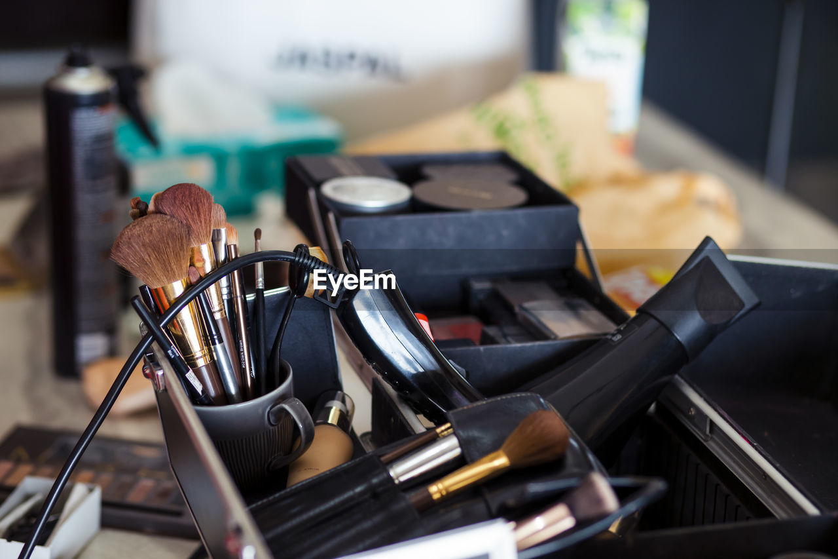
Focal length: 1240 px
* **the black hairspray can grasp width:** 56 millimeters.
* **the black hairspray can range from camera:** 1099 millimeters.
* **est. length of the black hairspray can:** 287 millimeters.
